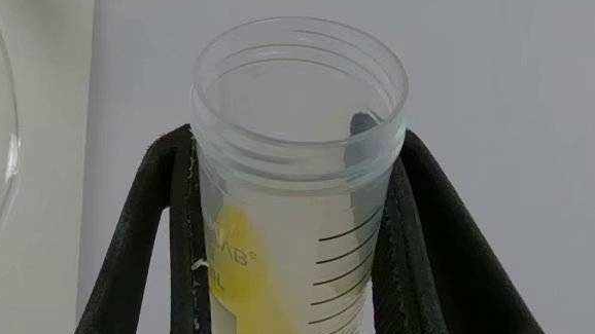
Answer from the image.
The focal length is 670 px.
Of the surface at 482,149 and the surface at 283,319, the camera is closer to the surface at 283,319.
The distance between the lens and the tube at 286,277 is 112 mm.
The picture puts the surface at 478,211 at a depth of 366 mm.
Going straight from the surface at 283,319 to the tube at 286,277 covers 10 mm.
Measured in 3D, the distance from the surface at 482,149 to the surface at 137,102 is 208 mm.
